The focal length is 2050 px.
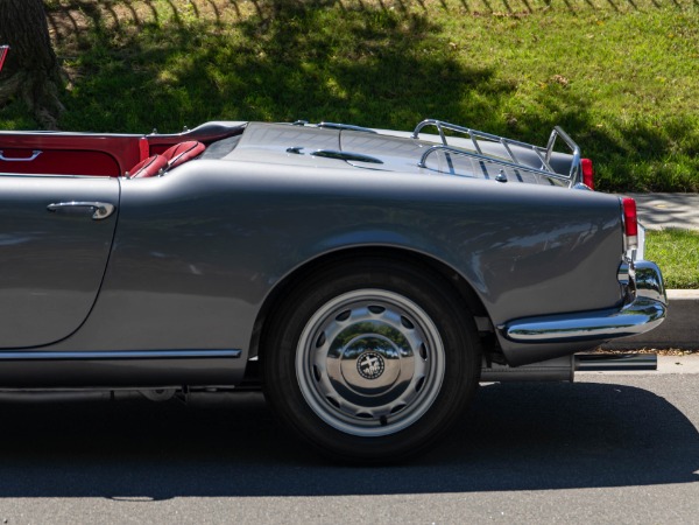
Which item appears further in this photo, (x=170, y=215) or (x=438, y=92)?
(x=438, y=92)

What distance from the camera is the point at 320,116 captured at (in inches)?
700

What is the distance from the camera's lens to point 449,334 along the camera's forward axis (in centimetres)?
737

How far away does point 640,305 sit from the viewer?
296 inches

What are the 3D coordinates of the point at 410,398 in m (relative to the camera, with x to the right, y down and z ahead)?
(0.22, 0.49, 7.45)

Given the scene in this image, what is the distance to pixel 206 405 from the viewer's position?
906 centimetres

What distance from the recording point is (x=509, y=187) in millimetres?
7477

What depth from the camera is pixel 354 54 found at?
19.7 metres

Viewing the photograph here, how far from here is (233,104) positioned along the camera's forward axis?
59.4 feet

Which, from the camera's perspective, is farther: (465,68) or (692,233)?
(465,68)

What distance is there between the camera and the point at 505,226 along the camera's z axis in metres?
7.32

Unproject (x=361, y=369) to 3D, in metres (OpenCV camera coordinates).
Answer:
(0.04, 0.39, 7.41)

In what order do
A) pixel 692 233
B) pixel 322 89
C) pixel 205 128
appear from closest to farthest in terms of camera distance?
pixel 205 128, pixel 692 233, pixel 322 89

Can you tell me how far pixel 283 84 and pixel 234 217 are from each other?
11.7 metres

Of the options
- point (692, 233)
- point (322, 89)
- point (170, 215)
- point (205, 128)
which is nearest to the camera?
point (170, 215)

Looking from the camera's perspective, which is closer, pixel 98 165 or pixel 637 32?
pixel 98 165

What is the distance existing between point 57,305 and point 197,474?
0.84 meters

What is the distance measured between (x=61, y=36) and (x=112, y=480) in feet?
43.7

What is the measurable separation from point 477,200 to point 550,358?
690 mm

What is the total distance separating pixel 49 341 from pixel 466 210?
5.08 feet

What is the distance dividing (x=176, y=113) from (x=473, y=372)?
35.0ft

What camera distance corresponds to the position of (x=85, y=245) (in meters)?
7.14

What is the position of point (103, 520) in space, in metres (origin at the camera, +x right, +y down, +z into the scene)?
(-0.80, 0.84, 6.66)
